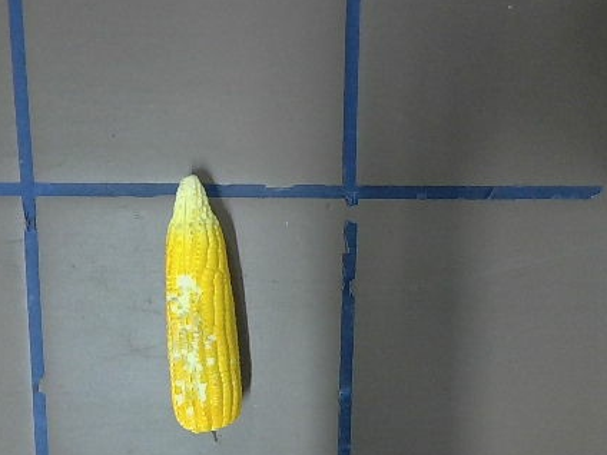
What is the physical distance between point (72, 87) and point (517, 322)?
0.373 m

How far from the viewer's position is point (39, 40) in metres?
0.470

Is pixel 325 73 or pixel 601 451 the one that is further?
pixel 601 451

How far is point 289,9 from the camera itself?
1.553ft

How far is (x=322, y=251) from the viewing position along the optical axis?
0.498m

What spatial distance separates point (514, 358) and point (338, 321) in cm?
13.9

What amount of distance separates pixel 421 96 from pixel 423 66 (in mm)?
21

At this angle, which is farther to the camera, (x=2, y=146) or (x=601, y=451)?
(x=601, y=451)

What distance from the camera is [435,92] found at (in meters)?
0.485

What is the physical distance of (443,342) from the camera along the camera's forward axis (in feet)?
1.674

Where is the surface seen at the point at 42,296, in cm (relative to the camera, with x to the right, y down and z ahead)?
(-19.9, 5.3, 49.5)

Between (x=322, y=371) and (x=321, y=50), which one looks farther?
(x=322, y=371)

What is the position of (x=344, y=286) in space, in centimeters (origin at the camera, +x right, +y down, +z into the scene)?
(3.1, 4.5, 50.2)

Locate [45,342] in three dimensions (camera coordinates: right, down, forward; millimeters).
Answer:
(-199, 89, 499)

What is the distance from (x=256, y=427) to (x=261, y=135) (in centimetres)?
22.6

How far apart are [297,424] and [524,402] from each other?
178 mm

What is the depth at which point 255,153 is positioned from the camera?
1.596 ft

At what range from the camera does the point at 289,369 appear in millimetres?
510

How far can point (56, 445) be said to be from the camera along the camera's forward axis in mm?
511

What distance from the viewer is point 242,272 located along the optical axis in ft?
1.634

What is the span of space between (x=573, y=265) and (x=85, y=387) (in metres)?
0.384
